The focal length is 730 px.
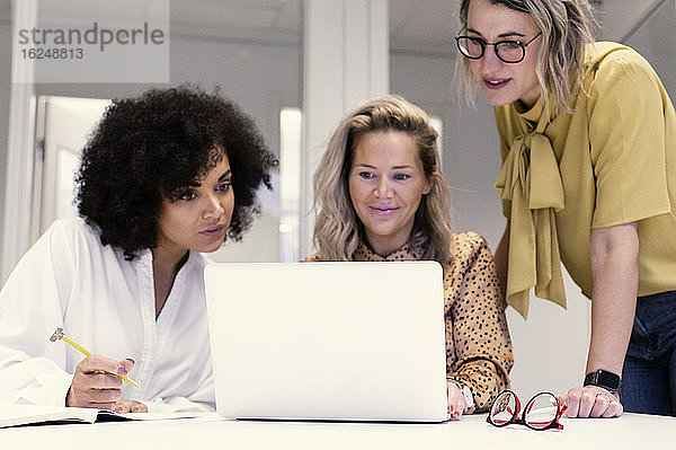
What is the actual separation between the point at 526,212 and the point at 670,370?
1.46 ft

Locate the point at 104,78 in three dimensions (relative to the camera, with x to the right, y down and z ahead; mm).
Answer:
(-750, -470, 2340)

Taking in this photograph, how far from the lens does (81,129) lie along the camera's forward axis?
2.29m

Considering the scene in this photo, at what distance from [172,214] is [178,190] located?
0.07m

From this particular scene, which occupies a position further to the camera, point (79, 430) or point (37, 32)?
point (37, 32)

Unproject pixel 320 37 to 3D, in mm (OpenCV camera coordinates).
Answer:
(-59, -630, 2455)

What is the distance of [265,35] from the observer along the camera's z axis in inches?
96.2

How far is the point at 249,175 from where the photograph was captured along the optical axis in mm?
2102

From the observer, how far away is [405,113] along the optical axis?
1845 millimetres

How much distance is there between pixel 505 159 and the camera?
1.79 m

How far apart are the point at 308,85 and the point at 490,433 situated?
1.72m

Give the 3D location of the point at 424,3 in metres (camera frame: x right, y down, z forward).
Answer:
(0.30, -0.77, 2.54)

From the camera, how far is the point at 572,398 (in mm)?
1186

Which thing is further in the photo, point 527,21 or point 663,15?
point 663,15

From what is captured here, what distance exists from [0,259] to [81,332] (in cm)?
71

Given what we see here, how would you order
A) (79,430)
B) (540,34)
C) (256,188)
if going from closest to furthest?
(79,430) < (540,34) < (256,188)

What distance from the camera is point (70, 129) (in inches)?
90.3

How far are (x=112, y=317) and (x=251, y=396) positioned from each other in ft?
2.73

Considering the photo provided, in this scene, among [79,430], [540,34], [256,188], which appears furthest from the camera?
[256,188]

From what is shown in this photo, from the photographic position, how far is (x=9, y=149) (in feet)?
7.52

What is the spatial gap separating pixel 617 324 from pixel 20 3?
79.6 inches

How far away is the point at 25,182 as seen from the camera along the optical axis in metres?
2.28

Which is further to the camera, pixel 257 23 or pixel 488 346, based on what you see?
pixel 257 23
